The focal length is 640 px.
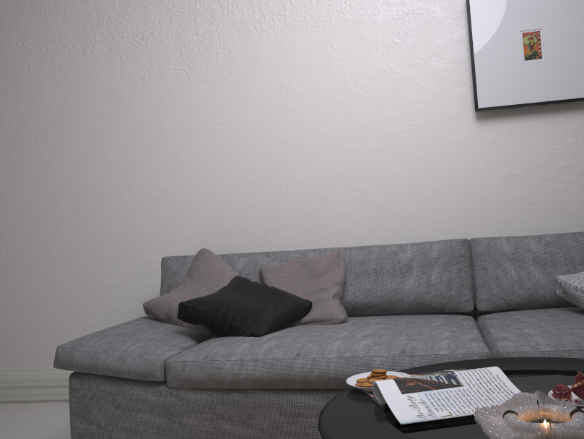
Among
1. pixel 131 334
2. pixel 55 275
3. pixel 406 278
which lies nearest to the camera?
pixel 131 334

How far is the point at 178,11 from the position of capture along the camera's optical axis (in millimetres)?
3437

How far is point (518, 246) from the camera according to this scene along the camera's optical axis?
2.78m

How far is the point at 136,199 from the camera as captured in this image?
349cm

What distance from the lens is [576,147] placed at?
3022 millimetres

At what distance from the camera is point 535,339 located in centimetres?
207

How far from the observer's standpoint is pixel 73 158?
357 cm

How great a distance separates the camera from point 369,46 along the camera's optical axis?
3224 mm

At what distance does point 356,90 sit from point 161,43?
43.4 inches

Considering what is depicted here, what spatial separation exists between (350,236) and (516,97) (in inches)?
41.3

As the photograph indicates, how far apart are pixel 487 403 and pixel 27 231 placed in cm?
296

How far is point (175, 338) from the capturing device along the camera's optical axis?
2.52 metres

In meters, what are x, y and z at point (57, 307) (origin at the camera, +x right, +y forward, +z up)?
(-1.30, 3.60, -0.48)

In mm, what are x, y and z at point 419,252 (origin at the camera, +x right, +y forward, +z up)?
(567, 2833, -147)

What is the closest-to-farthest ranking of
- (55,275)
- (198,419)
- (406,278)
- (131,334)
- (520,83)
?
(198,419)
(131,334)
(406,278)
(520,83)
(55,275)

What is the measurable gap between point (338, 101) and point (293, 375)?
1.61 meters

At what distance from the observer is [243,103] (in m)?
3.37

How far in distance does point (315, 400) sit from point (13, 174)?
240 centimetres

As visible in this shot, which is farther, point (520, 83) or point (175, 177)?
point (175, 177)

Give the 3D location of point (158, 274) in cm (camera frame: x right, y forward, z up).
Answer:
(-72, 347, -29)

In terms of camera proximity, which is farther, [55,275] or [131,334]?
[55,275]

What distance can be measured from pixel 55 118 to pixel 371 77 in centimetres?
178

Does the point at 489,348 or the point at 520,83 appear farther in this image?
the point at 520,83
